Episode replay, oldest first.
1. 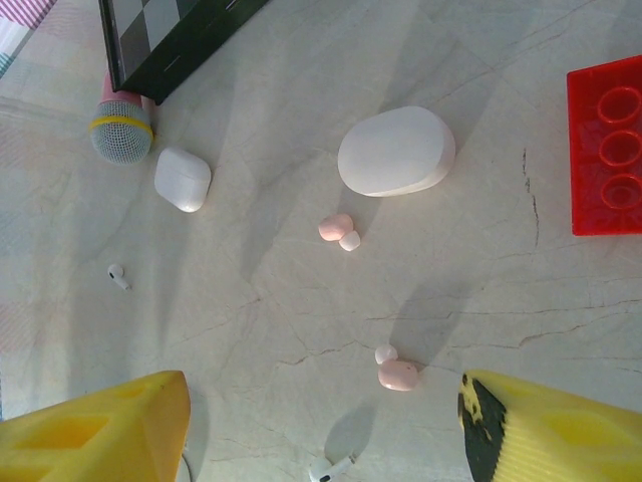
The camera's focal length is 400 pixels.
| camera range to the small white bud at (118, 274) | 40 centimeters. |
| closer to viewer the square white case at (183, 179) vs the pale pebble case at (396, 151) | The pale pebble case. |
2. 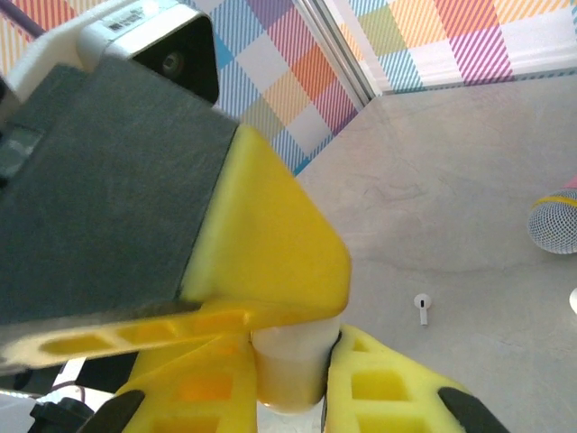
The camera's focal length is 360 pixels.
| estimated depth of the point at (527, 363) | 27 centimeters. |
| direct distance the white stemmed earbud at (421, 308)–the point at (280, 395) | 30 centimeters. |
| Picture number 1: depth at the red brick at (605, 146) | 15 centimeters. |
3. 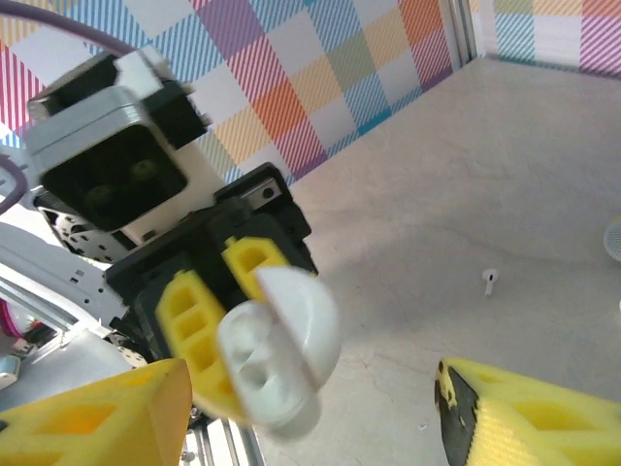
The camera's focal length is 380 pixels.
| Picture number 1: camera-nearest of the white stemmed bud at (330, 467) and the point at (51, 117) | The white stemmed bud at (330, 467). |
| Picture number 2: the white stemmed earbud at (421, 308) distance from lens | 35 centimeters. |
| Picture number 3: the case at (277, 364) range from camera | 12 centimeters. |
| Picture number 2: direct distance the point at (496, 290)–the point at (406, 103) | 46 centimeters. |
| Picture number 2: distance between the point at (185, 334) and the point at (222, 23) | 73 centimeters. |
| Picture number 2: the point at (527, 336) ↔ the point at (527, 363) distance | 2 centimeters. |
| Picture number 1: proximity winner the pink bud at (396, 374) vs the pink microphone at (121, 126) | The pink bud. |
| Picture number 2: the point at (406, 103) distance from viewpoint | 68 centimeters. |
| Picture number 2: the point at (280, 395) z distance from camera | 8 centimeters. |
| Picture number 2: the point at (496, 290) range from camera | 32 centimeters. |
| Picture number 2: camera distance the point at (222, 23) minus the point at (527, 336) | 39 centimeters. |
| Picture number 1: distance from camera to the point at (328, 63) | 25 centimeters. |
